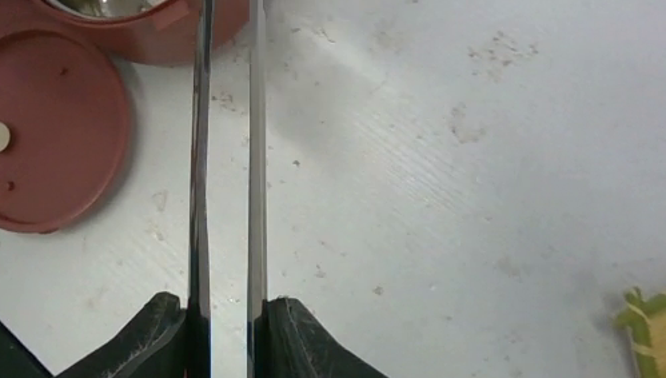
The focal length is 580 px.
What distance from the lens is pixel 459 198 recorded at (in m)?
0.363

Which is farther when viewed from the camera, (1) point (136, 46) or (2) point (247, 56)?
(2) point (247, 56)

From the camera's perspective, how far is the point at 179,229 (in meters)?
0.377

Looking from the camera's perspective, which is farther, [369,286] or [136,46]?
[369,286]

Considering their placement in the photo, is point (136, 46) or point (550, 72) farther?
point (550, 72)

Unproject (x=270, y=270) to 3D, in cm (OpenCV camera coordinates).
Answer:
(-4.1, 5.2, 36.9)

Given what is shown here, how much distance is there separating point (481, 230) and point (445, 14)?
133 millimetres

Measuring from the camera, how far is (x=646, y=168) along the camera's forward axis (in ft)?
1.166

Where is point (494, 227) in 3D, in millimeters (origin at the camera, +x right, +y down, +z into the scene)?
(93, 23, 359)

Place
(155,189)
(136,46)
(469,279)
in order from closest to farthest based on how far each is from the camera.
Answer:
1. (136,46)
2. (469,279)
3. (155,189)

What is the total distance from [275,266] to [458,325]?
4.55 inches

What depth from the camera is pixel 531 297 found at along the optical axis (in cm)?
35.3

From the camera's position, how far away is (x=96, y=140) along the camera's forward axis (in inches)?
14.88

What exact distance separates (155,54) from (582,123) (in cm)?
25.3

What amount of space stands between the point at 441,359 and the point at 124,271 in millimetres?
212

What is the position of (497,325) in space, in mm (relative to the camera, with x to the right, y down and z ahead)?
(95, 80, 353)

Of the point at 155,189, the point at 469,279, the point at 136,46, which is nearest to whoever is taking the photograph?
the point at 136,46

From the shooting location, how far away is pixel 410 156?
368 millimetres

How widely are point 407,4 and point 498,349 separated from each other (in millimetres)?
215

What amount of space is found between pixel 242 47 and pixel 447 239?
18.0cm

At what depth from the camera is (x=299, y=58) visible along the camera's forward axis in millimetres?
381

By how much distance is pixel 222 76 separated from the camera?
38.5 centimetres

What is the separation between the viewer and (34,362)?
1.237ft
